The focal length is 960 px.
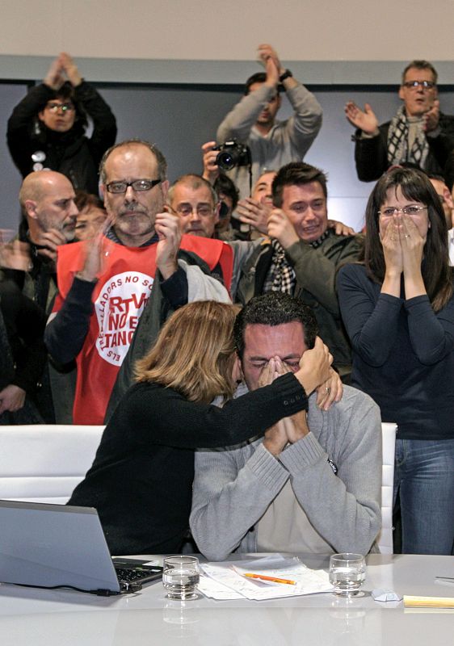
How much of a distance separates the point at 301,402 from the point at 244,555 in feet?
1.17

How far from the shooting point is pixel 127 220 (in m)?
3.17

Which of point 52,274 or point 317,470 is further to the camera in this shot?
point 52,274

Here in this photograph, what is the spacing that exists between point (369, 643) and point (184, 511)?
0.77m

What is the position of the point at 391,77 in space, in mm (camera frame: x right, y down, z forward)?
(914, -1363, 5348)

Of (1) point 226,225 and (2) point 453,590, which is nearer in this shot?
(2) point 453,590

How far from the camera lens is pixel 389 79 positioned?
535cm

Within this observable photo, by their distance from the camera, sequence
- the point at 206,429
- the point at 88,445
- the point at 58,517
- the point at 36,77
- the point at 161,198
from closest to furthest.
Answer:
the point at 58,517 < the point at 206,429 < the point at 88,445 < the point at 161,198 < the point at 36,77

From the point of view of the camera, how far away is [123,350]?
312cm

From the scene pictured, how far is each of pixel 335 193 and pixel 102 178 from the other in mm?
2272

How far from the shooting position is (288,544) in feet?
7.09

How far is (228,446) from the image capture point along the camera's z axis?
2.20m

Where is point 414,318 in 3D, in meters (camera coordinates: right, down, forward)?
(0.54, -0.01, 2.76)

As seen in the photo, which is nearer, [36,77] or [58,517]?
[58,517]

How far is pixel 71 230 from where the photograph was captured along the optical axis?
3.59 m

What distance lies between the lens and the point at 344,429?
7.25ft

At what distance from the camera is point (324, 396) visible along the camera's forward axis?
7.32 ft

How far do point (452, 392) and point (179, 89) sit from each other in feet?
10.4

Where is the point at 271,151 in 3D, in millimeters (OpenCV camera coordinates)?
(215, -824, 4621)

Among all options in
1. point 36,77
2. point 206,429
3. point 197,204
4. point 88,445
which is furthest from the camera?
point 36,77

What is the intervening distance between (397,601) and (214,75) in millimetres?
4150

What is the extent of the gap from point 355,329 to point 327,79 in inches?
114

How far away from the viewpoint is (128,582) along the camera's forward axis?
180 cm
